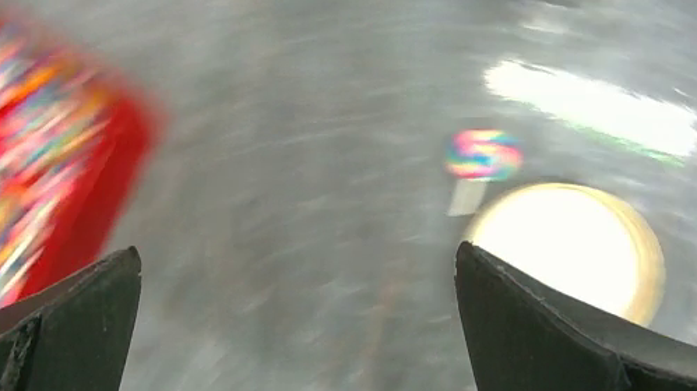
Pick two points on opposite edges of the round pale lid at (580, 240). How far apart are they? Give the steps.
Real size ≈ 8.8 cm
Opposite edges: (493, 202), (665, 278)
Size in the image = √((665 − 493)² + (278 − 202)²) = 188 px
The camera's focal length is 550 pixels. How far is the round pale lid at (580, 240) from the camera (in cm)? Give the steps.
Distance = focal length × real size ÷ size in the image = 550 × 8.8 ÷ 188 = 25.7 cm
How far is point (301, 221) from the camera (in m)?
0.290
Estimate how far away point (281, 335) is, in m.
0.292
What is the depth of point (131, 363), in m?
0.307
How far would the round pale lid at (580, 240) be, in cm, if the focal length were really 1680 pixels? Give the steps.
Distance = focal length × real size ÷ size in the image = 1680 × 8.8 ÷ 188 = 78.6 cm
